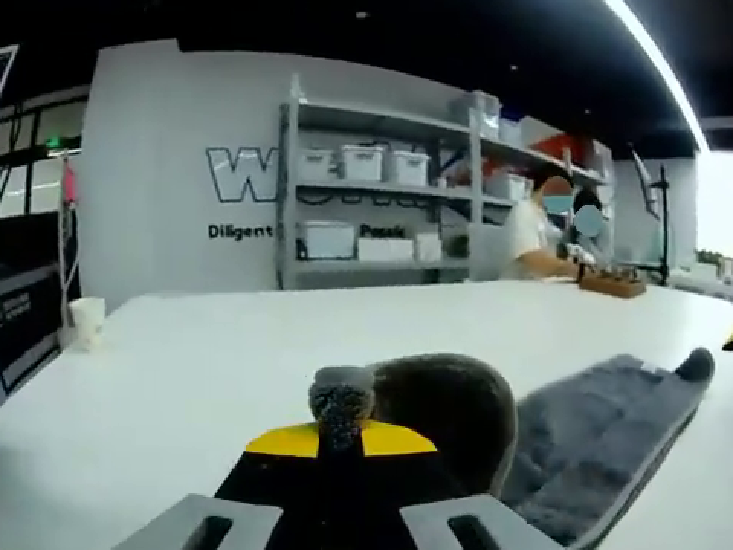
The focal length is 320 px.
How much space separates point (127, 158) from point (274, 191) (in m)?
1.260

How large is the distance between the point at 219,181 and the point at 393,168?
136.5 cm

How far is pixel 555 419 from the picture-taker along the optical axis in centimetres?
28.9

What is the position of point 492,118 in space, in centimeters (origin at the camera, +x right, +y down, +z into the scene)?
(121.2, -146.2, 263.9)

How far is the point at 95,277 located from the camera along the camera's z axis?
6.004ft

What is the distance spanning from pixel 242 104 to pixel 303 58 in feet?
2.405

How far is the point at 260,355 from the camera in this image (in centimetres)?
48.0

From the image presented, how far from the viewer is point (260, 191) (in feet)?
8.099

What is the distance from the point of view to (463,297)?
95.5 centimetres

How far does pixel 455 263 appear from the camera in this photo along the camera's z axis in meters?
2.643

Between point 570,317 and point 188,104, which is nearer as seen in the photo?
point 570,317

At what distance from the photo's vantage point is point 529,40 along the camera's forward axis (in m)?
2.117

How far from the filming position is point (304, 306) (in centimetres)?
80.4

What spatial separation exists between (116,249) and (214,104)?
4.616 ft

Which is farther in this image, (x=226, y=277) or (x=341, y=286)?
(x=341, y=286)

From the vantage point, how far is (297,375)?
16.51 inches

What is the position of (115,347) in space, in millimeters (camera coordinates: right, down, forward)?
(-436, 127, 431)

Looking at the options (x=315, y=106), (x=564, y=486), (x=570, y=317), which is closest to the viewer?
(x=564, y=486)

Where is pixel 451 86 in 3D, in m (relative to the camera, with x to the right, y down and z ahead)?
(0.989, -2.098, 3.105)

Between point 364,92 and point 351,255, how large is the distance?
157.4 centimetres

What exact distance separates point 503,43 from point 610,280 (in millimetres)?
2450

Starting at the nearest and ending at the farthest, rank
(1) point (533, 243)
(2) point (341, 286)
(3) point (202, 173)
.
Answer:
(1) point (533, 243), (3) point (202, 173), (2) point (341, 286)

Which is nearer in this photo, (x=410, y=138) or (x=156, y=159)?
(x=156, y=159)
